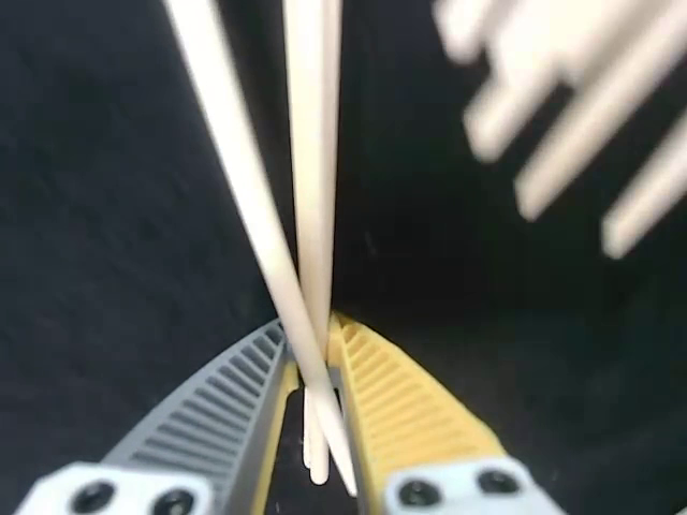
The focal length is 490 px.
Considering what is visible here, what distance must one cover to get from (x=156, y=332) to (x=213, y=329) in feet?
0.05

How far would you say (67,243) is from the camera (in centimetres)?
11.5

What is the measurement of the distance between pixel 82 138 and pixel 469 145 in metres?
0.08

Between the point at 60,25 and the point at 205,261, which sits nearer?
the point at 60,25

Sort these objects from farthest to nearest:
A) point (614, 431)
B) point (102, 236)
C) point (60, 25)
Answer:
1. point (614, 431)
2. point (102, 236)
3. point (60, 25)

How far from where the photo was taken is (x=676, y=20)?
0.286 feet

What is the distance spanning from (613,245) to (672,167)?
2.2 centimetres

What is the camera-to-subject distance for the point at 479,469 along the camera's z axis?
77 mm

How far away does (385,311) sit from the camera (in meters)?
0.13

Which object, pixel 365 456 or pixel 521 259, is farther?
pixel 521 259

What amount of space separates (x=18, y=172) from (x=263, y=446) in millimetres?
76

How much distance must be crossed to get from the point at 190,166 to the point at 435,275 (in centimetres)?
6.5

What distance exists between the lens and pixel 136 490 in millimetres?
71

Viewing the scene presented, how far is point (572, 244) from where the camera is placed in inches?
4.72

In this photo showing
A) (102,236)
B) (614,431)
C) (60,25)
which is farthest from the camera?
(614,431)

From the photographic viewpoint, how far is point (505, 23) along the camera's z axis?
87 mm

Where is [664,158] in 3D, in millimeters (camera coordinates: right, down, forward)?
(72, -20, 105)

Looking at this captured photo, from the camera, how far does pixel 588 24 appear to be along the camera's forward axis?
8.8 cm

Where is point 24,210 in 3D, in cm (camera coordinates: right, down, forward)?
(-6.8, -0.9, 10.9)

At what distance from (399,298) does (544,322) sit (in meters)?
0.04

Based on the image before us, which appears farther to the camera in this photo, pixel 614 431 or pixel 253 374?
pixel 614 431

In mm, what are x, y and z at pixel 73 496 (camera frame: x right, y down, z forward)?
(-37, 35, 70)

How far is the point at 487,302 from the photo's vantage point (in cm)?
13.1
